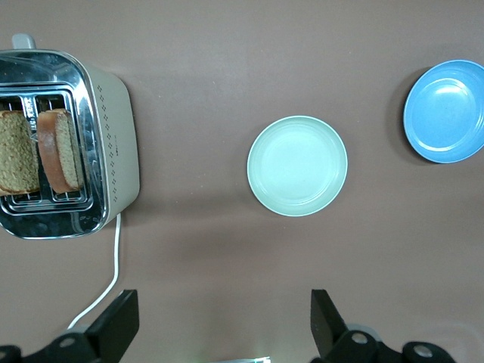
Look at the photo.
Were the photo reflected across its horizontal midline, where would the pale crust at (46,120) end up, left or right? -> left
Which side, left or right, should the arm veer to avoid clipping the toaster? -> right
